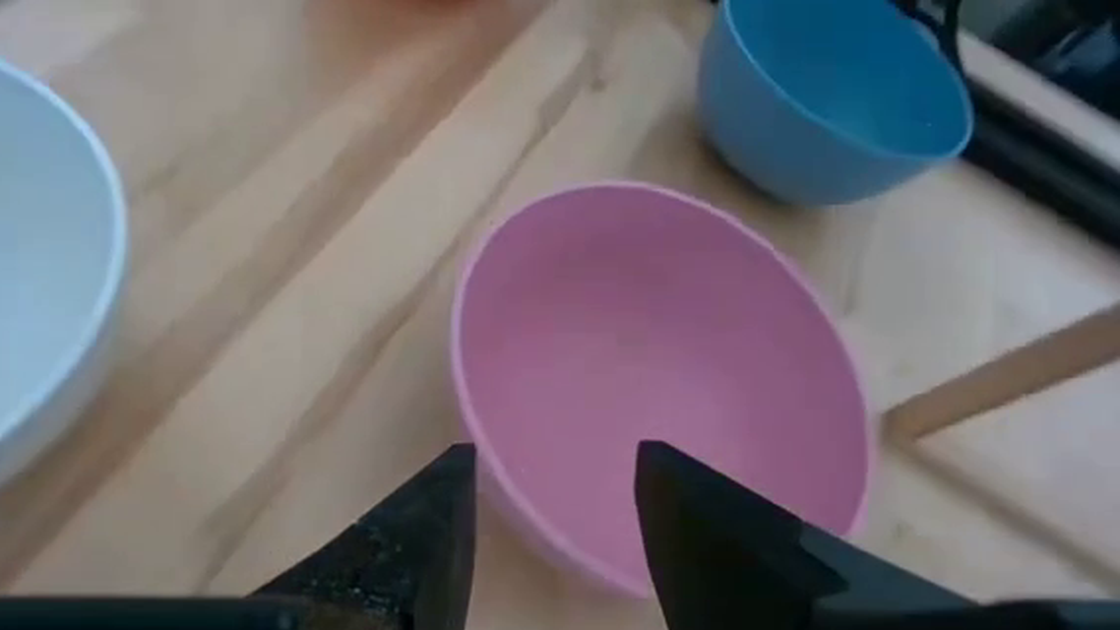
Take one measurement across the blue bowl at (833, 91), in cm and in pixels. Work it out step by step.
Actual span ~ 14.2 cm
Opposite edges: (699, 102), (969, 102)
Span in the image = 969 - 699 = 270 px
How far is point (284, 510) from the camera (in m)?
0.217
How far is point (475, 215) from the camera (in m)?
0.302
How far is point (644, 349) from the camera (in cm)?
27.3
